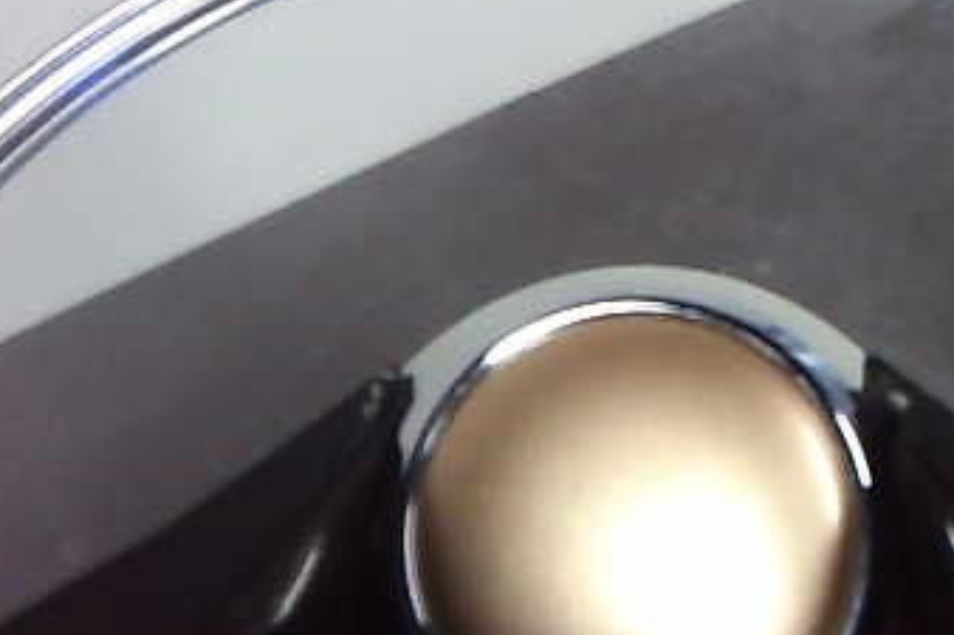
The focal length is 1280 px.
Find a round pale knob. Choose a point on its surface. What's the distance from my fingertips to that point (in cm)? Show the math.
Where the fingertips would meet: at (632, 404), depth: about 13.3 cm
Round pale knob: at (633, 523), depth: about 10.3 cm
Ahead = object depth - fingertip depth = 10.3 - 13.3 = -3.0 cm
Right of the fingertips: about 0.0 cm
Down from the fingertips: about 0.3 cm
Total distance = sqrt(ahead^2 + right^2 + down^2) = sqrt((-3.0)^2 + 0.0^2 + 0.3^2) = 3.0 cm
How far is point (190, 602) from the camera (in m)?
0.085
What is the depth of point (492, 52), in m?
0.779
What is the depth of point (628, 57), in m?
0.755
